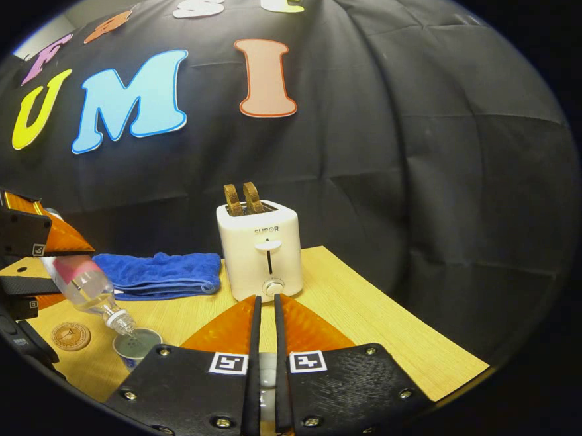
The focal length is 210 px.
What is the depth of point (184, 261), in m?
0.469
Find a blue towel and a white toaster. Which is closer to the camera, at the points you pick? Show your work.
Blue towel: at (165, 277), depth ~ 37.6 cm
White toaster: at (259, 235), depth ~ 30.3 cm
Compare the depths: 30.3 < 37.6
Answer: white toaster
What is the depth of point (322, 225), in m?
0.601
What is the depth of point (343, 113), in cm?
53.1
